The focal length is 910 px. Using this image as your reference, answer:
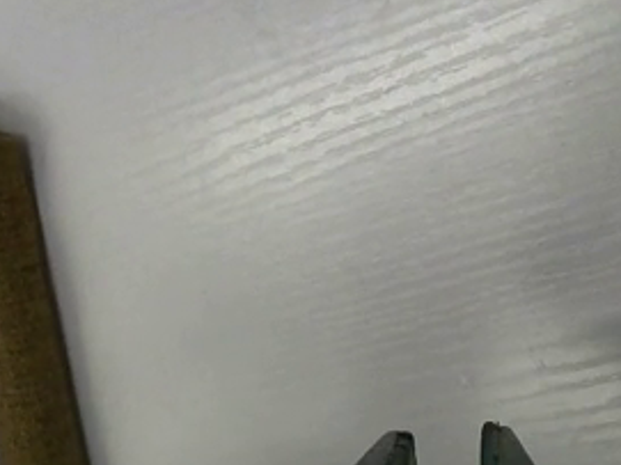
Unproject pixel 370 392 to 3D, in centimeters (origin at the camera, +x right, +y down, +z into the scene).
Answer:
(1.3, 3.6, 20.2)

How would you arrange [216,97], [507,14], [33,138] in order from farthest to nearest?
[33,138], [216,97], [507,14]

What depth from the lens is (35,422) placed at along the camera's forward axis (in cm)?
24.0

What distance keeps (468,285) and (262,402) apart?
6.1cm

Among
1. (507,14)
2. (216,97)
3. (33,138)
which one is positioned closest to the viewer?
(507,14)

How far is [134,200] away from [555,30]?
0.104 metres

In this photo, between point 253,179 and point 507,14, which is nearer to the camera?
point 507,14

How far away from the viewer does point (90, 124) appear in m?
0.220

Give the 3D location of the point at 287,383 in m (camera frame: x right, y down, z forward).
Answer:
(-0.005, 0.035, 0.212)

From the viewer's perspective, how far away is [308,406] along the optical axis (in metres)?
0.210

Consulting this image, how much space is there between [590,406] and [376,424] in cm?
5.0

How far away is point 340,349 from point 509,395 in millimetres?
40

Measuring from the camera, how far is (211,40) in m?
0.200

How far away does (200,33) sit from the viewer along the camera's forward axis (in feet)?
0.660

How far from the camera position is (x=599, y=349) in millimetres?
174

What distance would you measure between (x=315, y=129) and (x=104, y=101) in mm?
52

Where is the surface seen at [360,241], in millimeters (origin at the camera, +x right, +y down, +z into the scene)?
(11, 2, 194)

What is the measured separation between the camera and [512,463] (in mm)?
118

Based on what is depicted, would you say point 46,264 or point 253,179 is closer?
point 253,179

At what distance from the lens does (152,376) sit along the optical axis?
0.230 meters

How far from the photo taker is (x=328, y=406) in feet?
0.682

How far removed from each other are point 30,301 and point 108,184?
0.037 meters

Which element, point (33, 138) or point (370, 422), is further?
point (33, 138)
